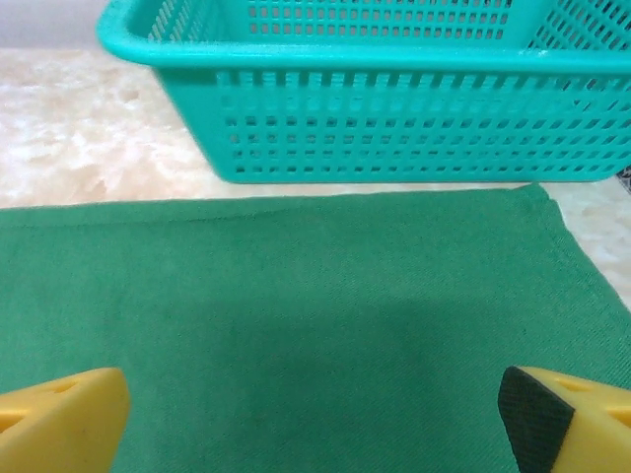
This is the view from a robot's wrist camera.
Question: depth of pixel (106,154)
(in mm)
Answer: 273 mm

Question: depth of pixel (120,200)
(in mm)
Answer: 246 mm

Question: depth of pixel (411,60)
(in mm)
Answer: 168 mm

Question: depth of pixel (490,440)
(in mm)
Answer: 165 mm

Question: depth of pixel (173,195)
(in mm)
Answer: 250 mm

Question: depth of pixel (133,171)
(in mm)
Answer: 263 mm

